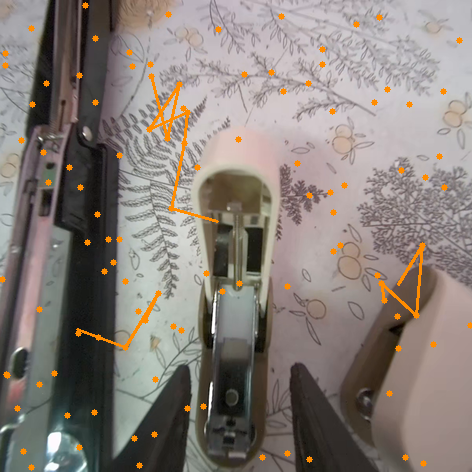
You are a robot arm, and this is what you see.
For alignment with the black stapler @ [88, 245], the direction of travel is left.
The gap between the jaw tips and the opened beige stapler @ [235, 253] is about 1.8 in.
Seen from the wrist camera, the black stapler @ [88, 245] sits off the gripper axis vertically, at 1.2 in up.
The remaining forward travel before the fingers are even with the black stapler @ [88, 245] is 1.5 in.
